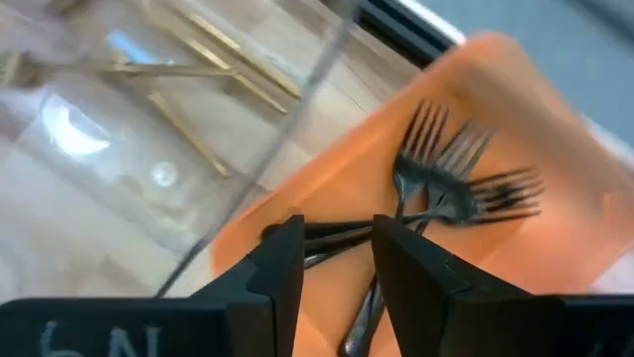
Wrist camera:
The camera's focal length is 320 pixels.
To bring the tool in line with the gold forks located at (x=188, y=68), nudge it left.
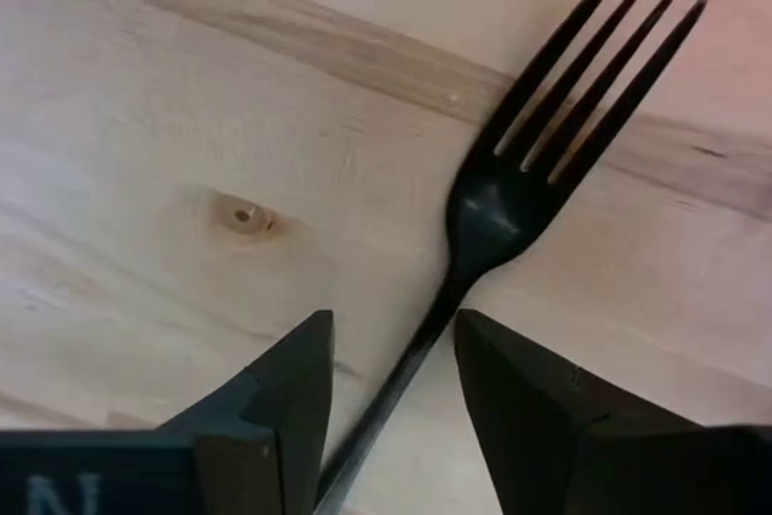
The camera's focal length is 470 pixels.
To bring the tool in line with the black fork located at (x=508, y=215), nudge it right.
